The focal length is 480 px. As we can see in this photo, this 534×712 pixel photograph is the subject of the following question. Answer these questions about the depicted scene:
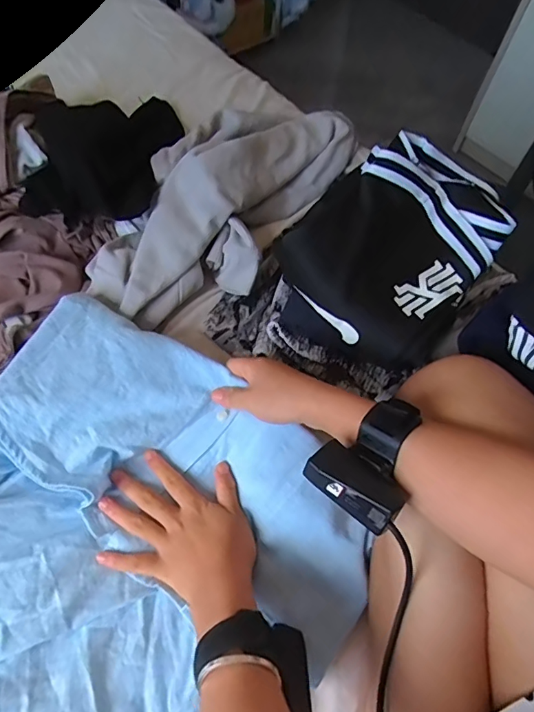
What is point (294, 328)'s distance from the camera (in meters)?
0.520

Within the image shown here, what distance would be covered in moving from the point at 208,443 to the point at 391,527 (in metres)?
0.196

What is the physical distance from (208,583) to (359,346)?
0.249 metres

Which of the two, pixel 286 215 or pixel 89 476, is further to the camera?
pixel 286 215

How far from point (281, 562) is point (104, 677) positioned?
6.39 inches

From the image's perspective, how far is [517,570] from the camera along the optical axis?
0.299m

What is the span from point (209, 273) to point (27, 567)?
0.349 meters

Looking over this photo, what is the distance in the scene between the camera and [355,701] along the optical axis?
38.9 cm

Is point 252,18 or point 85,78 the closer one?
point 85,78

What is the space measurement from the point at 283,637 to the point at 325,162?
0.555m

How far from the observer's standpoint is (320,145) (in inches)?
25.65

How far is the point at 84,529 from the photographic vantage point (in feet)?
1.412

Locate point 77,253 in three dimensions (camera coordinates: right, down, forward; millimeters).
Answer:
(-229, -123, 583)

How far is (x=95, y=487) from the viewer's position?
423mm

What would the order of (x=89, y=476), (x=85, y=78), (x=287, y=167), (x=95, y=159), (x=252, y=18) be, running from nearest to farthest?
(x=89, y=476)
(x=95, y=159)
(x=287, y=167)
(x=85, y=78)
(x=252, y=18)

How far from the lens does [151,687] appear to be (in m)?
0.377

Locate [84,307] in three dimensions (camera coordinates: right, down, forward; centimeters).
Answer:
(-18.7, -5.0, 49.4)

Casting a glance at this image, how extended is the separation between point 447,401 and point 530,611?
0.507 ft

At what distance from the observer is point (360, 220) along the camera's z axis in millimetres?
456

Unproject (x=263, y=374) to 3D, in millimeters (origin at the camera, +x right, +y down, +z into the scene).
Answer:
(-3, 16, 435)

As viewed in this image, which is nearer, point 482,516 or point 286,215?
point 482,516

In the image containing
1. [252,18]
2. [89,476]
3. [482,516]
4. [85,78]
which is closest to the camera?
[482,516]

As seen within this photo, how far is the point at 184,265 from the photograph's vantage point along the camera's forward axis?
1.762ft
